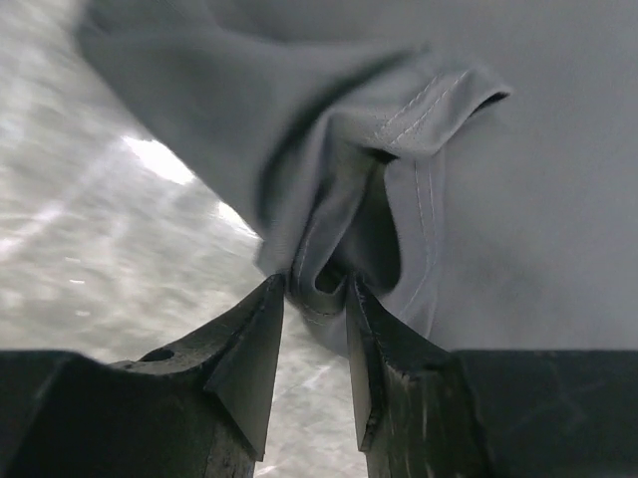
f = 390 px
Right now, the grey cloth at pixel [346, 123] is 2.4 inches from the gripper tips.
